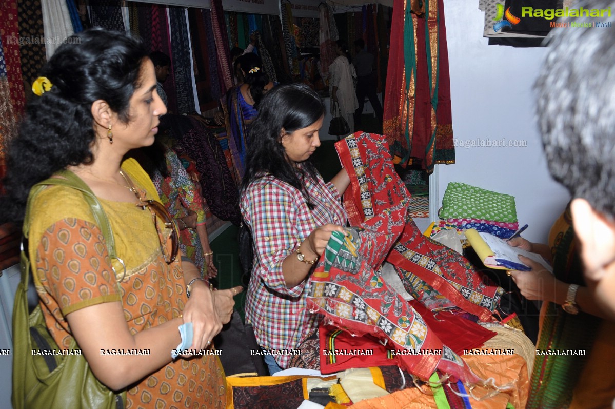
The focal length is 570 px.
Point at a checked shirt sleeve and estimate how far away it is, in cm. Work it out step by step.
Pixel: (272, 231)
Edges: (268, 182), (281, 293)
Span in the image = sqrt((281 - 268)^2 + (293 - 182)^2) = 112 px
Physical span ≈ 33.8 cm
Depth = focal length * physical span / span in the image = 570 * 33.8 / 112 = 172.0 cm
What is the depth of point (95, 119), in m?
1.32
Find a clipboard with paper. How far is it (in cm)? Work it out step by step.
Pixel: (501, 252)
Edges: (465, 236), (552, 272)
Span in the image = sqrt((552 - 465)^2 + (272 - 236)^2) = 94 px
Physical span ≈ 26.6 cm
Depth = focal length * physical span / span in the image = 570 * 26.6 / 94 = 161.3 cm
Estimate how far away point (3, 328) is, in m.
2.25
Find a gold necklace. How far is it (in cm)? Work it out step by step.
Pixel: (111, 179)
Edges: (87, 173), (132, 188)
Span in the image = sqrt((132 - 87)^2 + (188 - 173)^2) = 47 px
Physical span ≈ 11.4 cm
Depth = focal length * physical span / span in the image = 570 * 11.4 / 47 = 138.3 cm
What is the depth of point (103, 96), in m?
1.29
